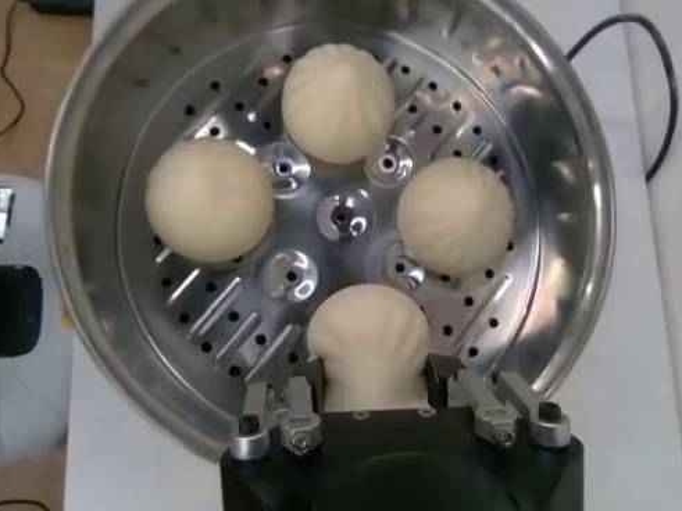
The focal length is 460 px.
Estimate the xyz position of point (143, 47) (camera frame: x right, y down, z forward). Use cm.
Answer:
(-11.1, -11.7, 26.2)

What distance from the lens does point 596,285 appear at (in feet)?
0.799

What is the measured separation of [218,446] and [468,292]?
182mm

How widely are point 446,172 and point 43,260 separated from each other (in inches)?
35.99

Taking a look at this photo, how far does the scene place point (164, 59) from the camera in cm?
28.7

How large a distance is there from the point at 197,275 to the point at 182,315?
2.7cm

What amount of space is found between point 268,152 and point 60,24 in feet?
4.387

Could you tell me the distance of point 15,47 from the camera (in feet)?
4.113

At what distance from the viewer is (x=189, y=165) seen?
0.842ft

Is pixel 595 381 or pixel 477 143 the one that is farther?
pixel 595 381

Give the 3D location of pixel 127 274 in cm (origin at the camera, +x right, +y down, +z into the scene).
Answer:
(-13.0, 1.1, 28.0)

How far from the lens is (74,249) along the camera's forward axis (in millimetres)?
228

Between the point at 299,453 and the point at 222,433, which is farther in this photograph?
the point at 222,433

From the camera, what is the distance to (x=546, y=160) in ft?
0.931

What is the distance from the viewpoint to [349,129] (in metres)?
0.270

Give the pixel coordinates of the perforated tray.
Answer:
(336, 222)

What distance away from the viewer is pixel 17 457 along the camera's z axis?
87.7cm

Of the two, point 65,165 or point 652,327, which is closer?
point 65,165
